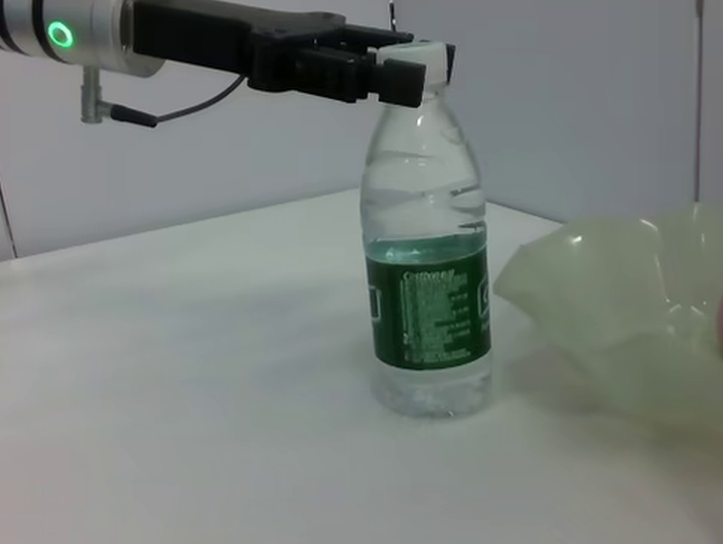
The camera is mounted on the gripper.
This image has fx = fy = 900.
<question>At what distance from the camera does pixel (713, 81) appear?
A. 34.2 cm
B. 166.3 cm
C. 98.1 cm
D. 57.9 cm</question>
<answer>D</answer>
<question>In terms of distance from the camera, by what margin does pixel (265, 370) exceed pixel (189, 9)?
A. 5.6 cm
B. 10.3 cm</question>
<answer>B</answer>
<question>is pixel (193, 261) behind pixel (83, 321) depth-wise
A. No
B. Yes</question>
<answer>B</answer>
